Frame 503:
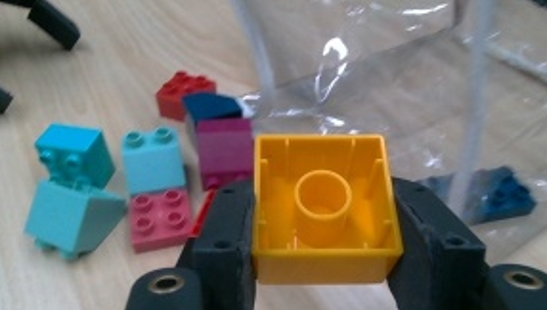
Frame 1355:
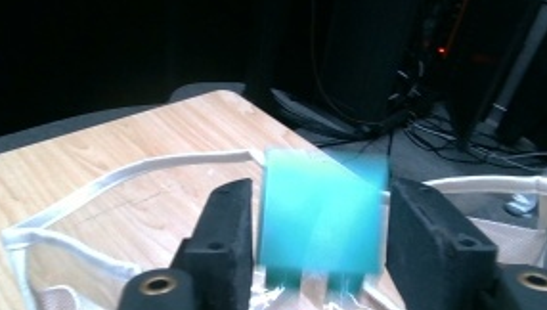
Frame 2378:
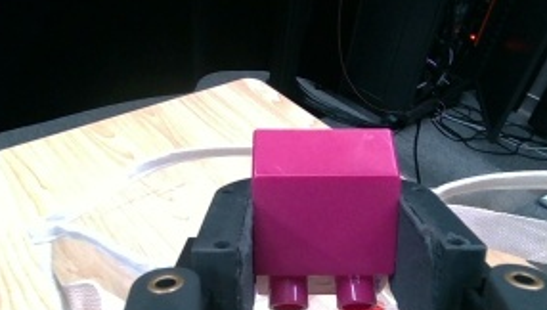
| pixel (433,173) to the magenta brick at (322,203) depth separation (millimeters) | 1525 |
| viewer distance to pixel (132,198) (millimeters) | 430 |
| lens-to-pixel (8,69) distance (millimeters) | 1215 |
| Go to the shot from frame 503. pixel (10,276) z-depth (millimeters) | 206 |
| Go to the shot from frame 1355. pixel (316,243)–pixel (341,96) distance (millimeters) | 1696 |
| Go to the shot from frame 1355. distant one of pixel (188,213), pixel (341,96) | pixel (341,96) |
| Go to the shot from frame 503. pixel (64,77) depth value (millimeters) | 340 |
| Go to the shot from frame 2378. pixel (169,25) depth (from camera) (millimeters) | 1429 |
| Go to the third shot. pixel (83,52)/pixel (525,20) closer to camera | pixel (83,52) |
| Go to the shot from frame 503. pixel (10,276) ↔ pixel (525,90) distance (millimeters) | 375 |
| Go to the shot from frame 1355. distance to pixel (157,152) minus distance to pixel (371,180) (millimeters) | 418 |
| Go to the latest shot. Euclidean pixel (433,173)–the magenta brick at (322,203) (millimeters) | 1646 |
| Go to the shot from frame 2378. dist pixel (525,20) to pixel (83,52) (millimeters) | 1561 |
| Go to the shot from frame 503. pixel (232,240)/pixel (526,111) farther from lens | pixel (526,111) |
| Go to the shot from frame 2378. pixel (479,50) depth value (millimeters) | 1943 |
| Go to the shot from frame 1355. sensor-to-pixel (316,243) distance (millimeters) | 104 |
